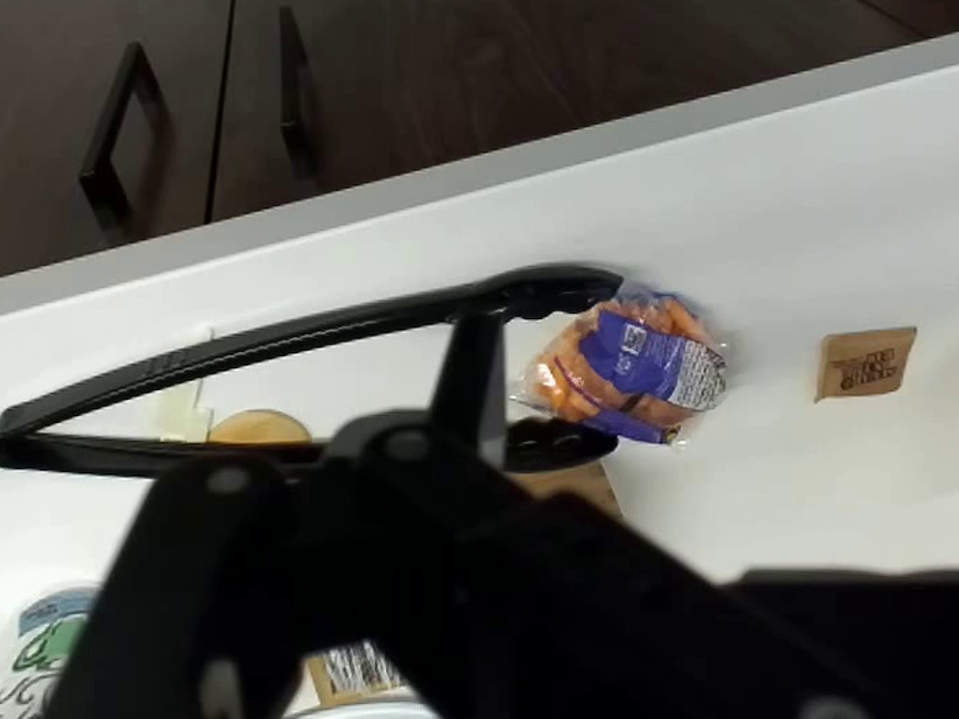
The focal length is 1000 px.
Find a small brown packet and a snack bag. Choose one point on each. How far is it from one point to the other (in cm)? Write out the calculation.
Small brown packet: pixel (862, 371), depth ≈ 59.9 cm
Snack bag: pixel (625, 374), depth ≈ 51.0 cm
Gap across the image ≈ 14.6 cm
Depth gap = 59.9 - 51.0 = 8.9 cm
Total distance = √(gap across the image² + depth gap²) = √(14.6² + 8.9²) = 17.1 cm
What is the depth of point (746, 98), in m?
0.490
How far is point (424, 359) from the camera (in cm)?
50.0
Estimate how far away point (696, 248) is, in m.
0.513
